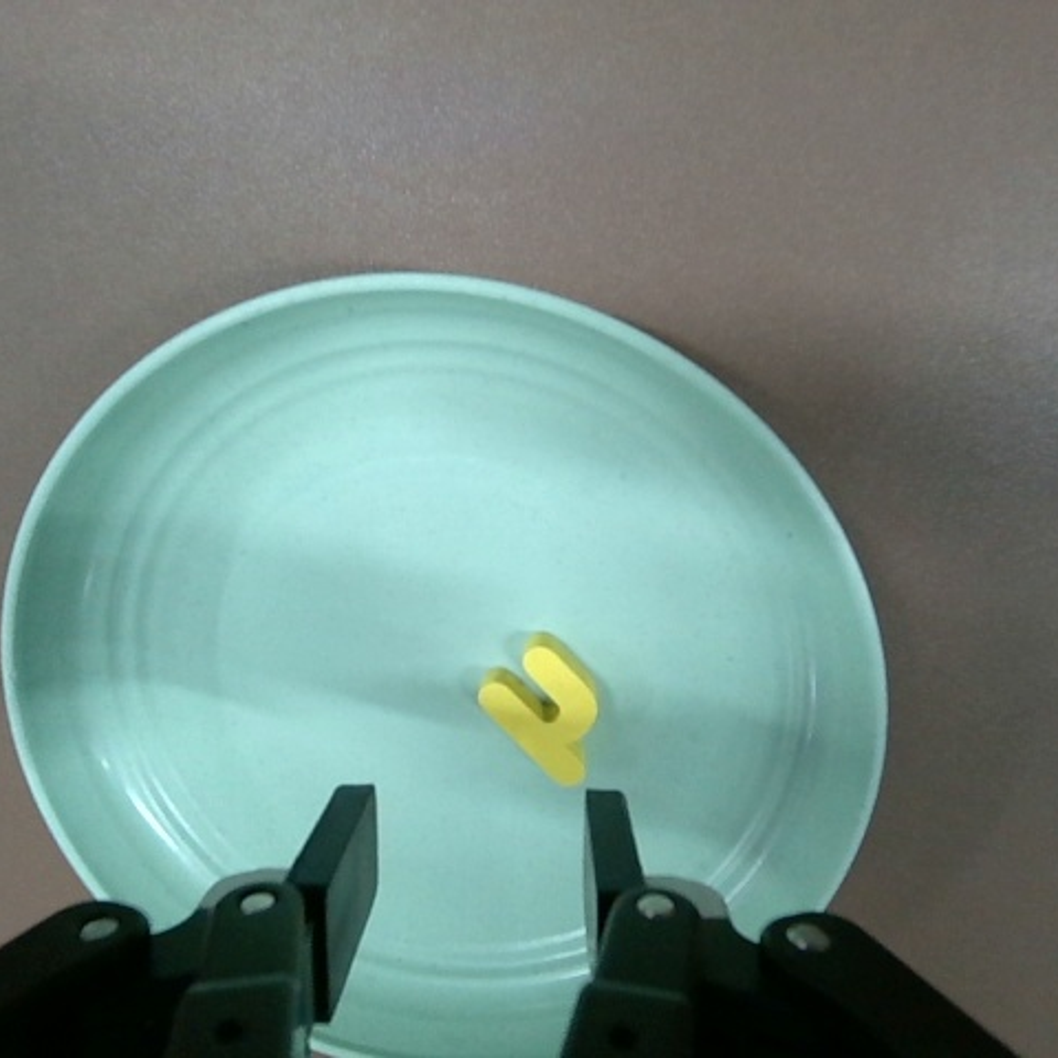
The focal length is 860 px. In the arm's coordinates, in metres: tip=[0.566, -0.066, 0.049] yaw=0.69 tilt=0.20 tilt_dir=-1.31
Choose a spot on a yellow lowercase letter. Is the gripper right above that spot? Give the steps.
Yellow lowercase letter: pixel (541, 706)
Where the gripper would land: (506, 734)
Offset right in the image ≈ 0.008 m
Offset up in the image ≈ 0.009 m
Image right, in the arm's axes = (cos(yaw), sin(yaw)) = (cos(0.69), sin(0.69)) = (0.771, 0.637)
Image up, in the arm's axes = (-sin(yaw), cos(yaw)) = (-0.637, 0.771)
Move = offset right × image right + offset up × image up = 0.008 × (0.771, 0.637) + 0.009 × (-0.637, 0.771) = (0.000, 0.012) m
Target = tip + move = (0.566, -0.066) + (0.000, 0.012) = (0.566, -0.054) m
Distance to move = √(0.000² + 0.012²) = 0.012 m
Lined up (within 0.02 m)? 0.012 < 0.02, so yes
